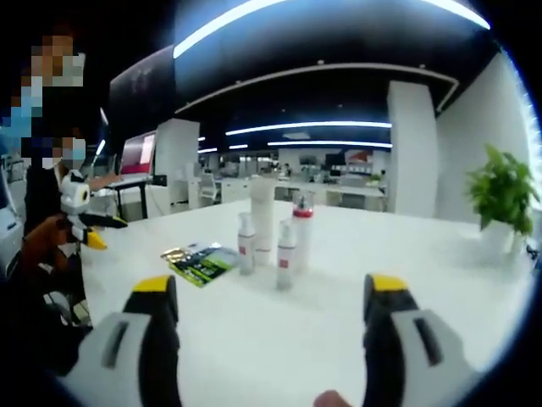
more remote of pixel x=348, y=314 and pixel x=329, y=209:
Pixel x=329, y=209.
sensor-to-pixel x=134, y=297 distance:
2.6 in.
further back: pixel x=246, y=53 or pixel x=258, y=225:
Pixel x=246, y=53.
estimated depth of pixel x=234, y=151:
215.4 in.
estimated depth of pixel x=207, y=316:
8.3 in.
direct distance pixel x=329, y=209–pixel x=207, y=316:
36.0 in.
